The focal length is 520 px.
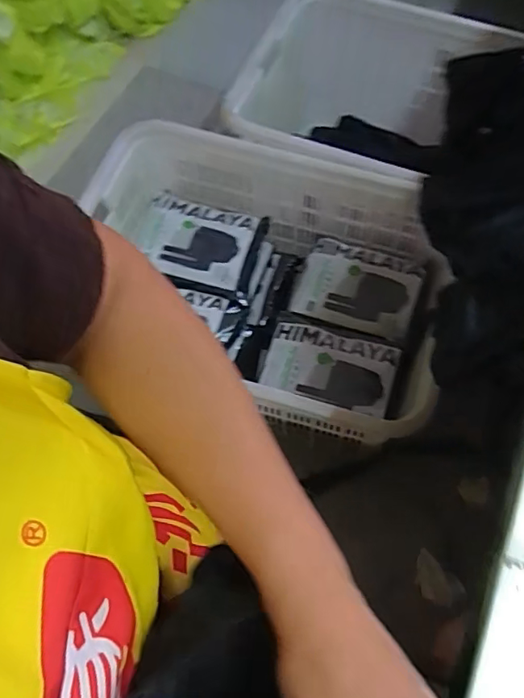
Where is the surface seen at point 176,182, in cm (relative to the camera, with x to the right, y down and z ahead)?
(-19.7, -39.2, 132.7)

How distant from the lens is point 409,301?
119.2 cm

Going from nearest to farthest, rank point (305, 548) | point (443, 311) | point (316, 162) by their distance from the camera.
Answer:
point (305, 548) → point (443, 311) → point (316, 162)

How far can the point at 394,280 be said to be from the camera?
47.83 inches

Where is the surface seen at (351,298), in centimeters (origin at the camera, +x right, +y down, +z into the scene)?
(21.3, -11.4, 123.4)

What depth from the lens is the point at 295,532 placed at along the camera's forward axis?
0.248 m

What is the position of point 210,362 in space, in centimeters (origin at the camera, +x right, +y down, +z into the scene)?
(-2.7, 0.8, 28.9)

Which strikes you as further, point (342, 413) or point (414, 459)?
point (414, 459)

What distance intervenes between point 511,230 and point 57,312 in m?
0.475

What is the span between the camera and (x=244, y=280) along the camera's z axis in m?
1.263

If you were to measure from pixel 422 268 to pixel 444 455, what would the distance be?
1.498 feet

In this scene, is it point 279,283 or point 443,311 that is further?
point 279,283

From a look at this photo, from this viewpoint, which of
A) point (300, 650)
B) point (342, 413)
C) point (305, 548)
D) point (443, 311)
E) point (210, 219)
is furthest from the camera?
point (210, 219)

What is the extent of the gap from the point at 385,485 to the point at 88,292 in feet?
3.864

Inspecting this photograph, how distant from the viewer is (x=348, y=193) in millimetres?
1243

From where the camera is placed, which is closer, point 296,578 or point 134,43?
point 296,578

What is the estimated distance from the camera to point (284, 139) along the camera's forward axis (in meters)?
1.208

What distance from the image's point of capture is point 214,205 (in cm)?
135.5

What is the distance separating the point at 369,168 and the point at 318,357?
43.2 centimetres

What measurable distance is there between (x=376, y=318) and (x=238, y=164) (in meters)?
0.464

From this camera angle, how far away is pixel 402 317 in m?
1.190

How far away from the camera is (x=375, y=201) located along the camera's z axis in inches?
48.86

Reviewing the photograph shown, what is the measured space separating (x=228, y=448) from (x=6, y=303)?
116 mm
